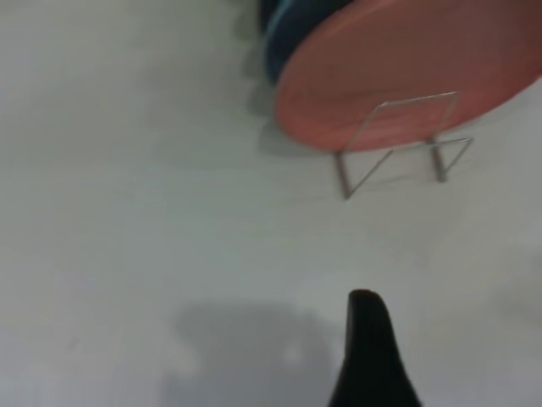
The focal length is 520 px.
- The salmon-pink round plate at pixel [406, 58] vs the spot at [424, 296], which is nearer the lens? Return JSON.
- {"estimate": "salmon-pink round plate at pixel [406, 58]"}
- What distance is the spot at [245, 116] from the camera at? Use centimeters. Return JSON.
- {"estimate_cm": 47.4}
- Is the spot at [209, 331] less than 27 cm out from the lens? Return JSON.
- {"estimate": false}
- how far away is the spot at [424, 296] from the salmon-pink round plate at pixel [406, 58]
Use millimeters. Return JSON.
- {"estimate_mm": 195}
